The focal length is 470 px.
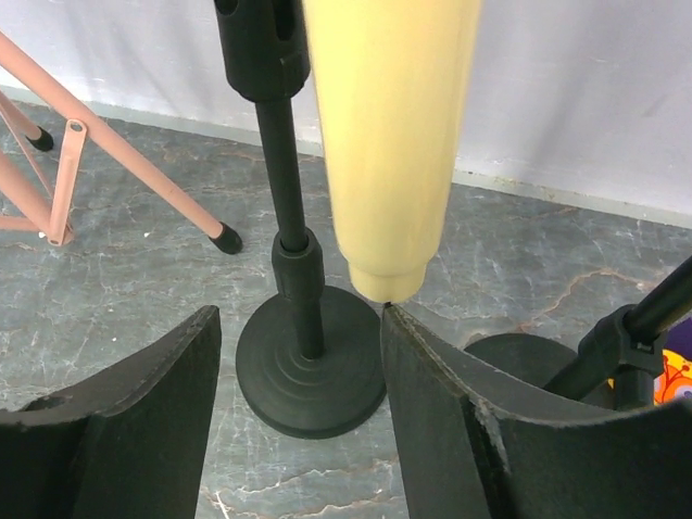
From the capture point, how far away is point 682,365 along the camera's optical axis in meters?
0.301

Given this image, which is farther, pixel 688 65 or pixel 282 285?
pixel 688 65

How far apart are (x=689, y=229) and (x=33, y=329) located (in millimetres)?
522

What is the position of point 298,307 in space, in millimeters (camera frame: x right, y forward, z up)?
(-26, 251, -26)

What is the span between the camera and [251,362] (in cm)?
31.9

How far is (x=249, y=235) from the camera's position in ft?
1.283

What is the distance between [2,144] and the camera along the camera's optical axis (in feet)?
1.493

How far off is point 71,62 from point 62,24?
1.77 inches

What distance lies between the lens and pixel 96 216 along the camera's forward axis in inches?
15.88

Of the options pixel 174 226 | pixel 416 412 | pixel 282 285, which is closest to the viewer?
pixel 416 412

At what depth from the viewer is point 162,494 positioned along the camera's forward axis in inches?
3.33

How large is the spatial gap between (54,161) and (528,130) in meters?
0.438

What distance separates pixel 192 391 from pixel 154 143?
403 millimetres

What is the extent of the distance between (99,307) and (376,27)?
0.347 m

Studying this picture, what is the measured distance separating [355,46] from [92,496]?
84 mm

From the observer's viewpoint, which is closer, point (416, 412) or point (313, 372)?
point (416, 412)

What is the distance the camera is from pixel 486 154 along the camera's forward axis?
1.384 ft

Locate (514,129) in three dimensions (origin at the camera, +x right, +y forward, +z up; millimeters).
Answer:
(136, 395, 106)

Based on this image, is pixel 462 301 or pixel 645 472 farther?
pixel 462 301

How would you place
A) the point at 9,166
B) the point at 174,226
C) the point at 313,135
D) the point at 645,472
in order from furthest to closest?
the point at 313,135
the point at 174,226
the point at 9,166
the point at 645,472

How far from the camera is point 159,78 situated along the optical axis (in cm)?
45.6

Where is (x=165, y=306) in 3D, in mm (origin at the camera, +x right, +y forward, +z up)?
(-142, 357, -37)

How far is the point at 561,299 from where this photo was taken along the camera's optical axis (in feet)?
1.177
